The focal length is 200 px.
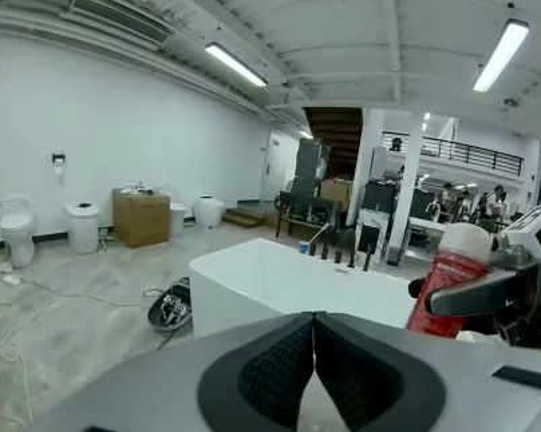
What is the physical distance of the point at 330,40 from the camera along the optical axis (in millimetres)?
1979

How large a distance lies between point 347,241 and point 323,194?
982 mm

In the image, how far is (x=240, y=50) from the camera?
2538 mm

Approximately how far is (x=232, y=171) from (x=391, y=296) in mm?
4330

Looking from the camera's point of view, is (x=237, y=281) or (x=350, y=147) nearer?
(x=237, y=281)

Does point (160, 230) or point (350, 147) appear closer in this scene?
point (160, 230)

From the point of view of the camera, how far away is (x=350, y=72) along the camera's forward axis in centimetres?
222.3

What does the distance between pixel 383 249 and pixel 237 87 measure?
14.376ft

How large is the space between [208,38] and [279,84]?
5.501ft

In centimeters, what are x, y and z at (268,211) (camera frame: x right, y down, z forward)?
(-5.3, -9.7, 495.0)

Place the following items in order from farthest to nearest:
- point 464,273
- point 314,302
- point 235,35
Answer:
point 235,35, point 314,302, point 464,273

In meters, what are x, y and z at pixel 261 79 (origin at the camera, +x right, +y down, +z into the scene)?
(-0.203, -2.104, 2.808)

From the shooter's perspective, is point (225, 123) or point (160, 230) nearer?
point (160, 230)

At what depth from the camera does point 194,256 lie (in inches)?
102.03

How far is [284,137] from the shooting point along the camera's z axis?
19.914 ft

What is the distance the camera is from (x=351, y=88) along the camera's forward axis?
10.019ft

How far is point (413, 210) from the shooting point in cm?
286.4

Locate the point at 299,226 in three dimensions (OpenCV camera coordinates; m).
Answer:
(0.562, 0.215, 3.968)

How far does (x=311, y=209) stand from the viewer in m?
3.649

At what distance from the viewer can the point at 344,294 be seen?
4.025 feet

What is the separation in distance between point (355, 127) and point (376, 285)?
3861 mm

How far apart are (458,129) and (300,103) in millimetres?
7849

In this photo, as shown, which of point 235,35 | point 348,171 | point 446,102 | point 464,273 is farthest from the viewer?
point 348,171
